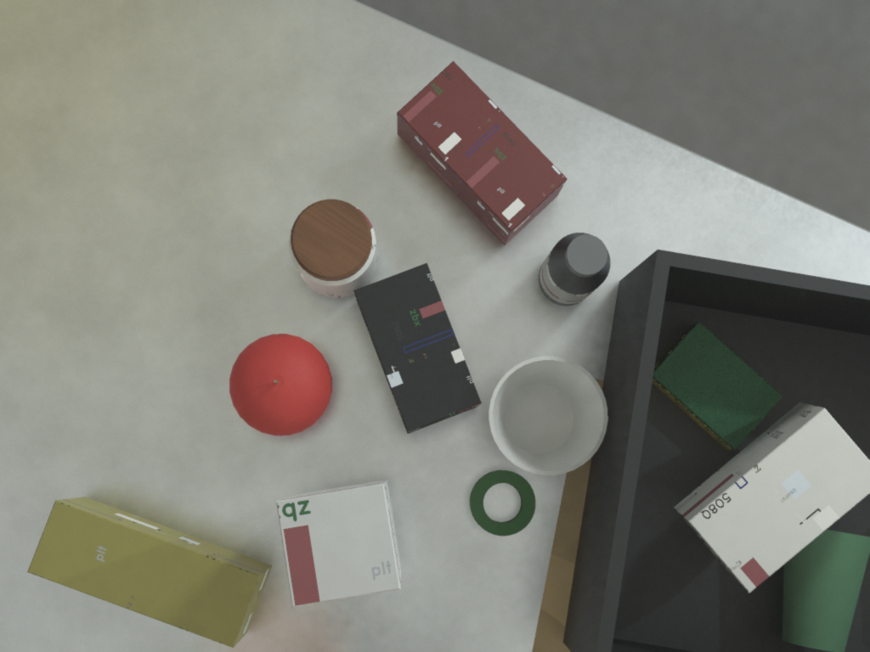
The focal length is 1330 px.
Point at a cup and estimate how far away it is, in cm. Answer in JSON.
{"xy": [823, 590], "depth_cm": 102.1}
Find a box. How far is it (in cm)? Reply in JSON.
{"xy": [340, 543], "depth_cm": 88.5}
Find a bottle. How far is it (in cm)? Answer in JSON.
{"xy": [574, 269], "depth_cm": 97.7}
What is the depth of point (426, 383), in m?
1.020
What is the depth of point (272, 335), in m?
1.045
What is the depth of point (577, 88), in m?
1.825
